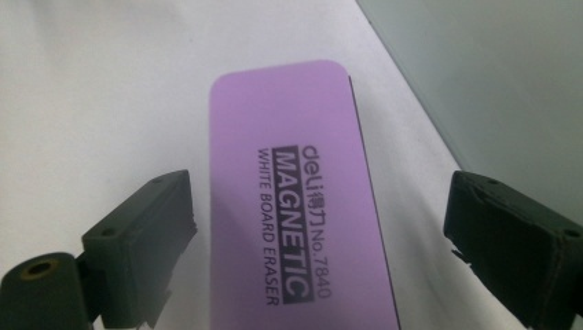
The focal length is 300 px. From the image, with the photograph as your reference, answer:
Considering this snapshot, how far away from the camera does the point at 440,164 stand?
0.388ft

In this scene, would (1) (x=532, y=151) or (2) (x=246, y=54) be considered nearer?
(1) (x=532, y=151)

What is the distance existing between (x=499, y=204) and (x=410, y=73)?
7.9 centimetres

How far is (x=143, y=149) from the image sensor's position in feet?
0.440

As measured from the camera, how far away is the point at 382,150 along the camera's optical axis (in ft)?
0.403

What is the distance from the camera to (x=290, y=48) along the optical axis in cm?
14.5

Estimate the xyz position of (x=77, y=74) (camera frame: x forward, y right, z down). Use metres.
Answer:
(0.153, -0.110, -0.046)

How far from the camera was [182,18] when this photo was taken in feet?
0.523

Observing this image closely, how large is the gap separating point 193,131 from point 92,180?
0.049 meters

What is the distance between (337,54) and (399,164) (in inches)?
2.38

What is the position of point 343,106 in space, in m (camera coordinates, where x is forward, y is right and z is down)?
(0.099, 0.017, -0.019)

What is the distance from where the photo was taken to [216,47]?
150mm

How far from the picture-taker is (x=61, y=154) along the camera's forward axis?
0.138 metres

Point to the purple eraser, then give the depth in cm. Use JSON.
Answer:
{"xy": [296, 200], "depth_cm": 9.0}

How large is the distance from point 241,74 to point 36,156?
11.0cm

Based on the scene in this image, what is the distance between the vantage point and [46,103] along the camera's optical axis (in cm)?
14.9

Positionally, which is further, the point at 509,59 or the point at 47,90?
the point at 47,90

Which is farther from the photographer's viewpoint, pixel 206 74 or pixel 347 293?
pixel 206 74
